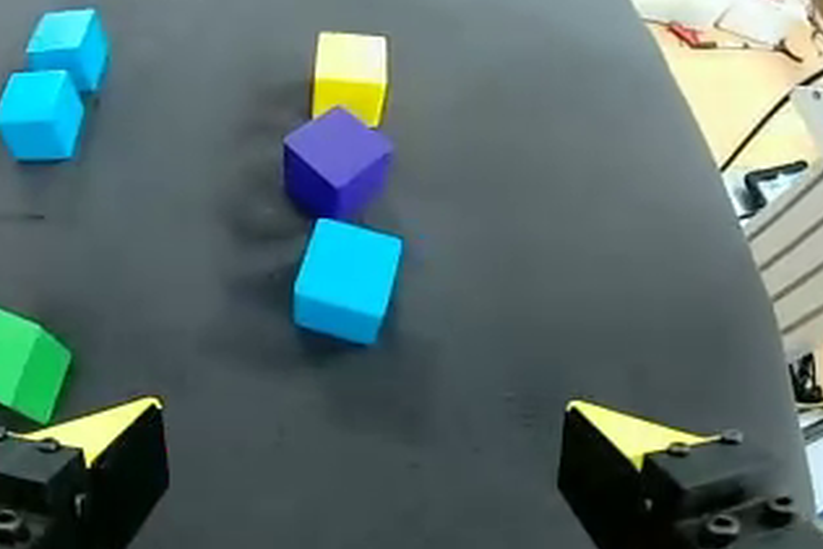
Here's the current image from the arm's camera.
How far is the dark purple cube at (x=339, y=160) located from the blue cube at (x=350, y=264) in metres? 0.043 m
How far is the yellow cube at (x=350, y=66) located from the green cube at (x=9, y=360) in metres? 0.176 m
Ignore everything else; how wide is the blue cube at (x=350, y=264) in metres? 0.031 m
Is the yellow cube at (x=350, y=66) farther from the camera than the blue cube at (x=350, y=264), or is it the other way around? the yellow cube
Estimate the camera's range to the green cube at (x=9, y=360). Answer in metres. 0.149 m
